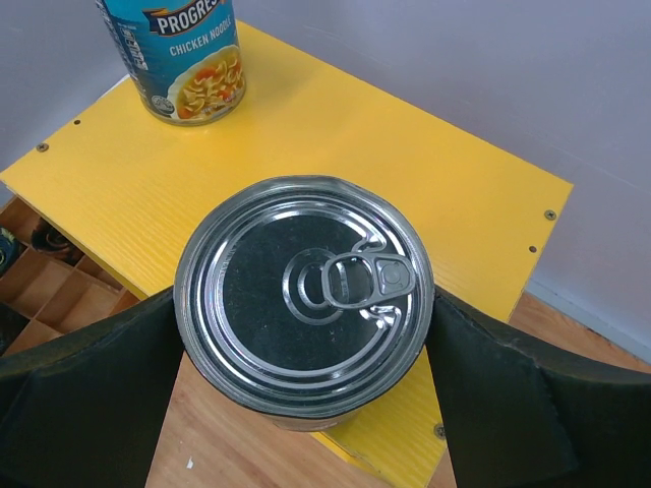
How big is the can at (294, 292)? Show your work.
Real size: about 7.8 cm
Edge pixels: (191, 236), (415, 358)
Size in pixels = sqrt((415 - 191)^2 + (358 - 236)^2) = 255 px
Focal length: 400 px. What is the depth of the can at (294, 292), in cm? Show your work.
Depth = focal length * real size / size in pixels = 400 * 7.8 / 255 = 12.2 cm
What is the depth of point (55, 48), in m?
0.607
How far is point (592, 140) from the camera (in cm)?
41.9
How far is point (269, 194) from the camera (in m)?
0.132
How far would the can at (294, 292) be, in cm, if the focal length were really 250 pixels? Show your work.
Depth = focal length * real size / size in pixels = 250 * 7.8 / 255 = 7.6 cm
